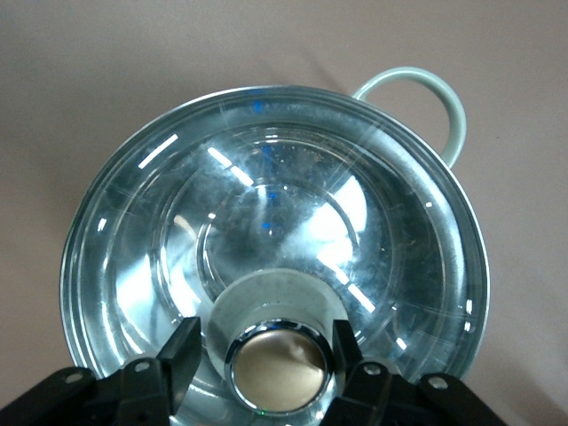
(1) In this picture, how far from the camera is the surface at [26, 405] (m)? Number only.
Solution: 0.092
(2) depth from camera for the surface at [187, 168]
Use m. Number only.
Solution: 0.227
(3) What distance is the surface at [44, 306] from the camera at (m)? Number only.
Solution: 0.327
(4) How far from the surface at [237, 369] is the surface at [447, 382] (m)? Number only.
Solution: 0.079
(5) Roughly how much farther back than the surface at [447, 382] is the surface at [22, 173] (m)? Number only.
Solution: 0.199
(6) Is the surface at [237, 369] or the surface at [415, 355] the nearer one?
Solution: surface at [237, 369]
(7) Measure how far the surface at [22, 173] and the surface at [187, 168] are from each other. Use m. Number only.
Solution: 0.187
